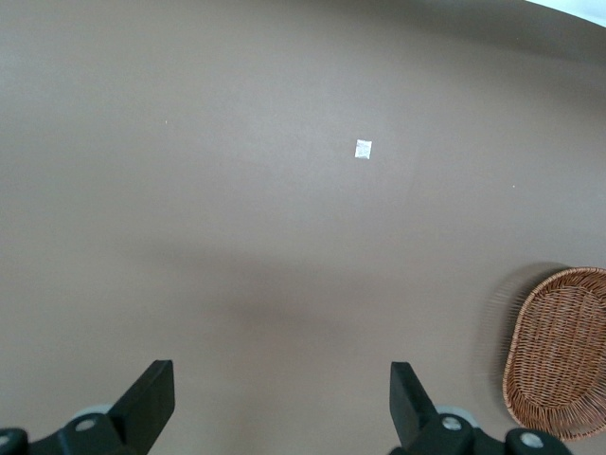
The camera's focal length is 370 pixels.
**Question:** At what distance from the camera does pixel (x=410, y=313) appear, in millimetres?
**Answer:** The depth is 628 millimetres.

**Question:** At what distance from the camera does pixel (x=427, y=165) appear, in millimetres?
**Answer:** The depth is 592 millimetres.

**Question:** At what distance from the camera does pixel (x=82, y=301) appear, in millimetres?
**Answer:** The depth is 601 millimetres.

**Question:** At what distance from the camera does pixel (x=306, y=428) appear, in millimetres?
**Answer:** The depth is 645 millimetres.

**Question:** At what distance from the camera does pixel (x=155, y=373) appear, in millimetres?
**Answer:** The depth is 124 millimetres.

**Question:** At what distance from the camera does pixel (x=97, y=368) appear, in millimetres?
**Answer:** The depth is 615 millimetres.

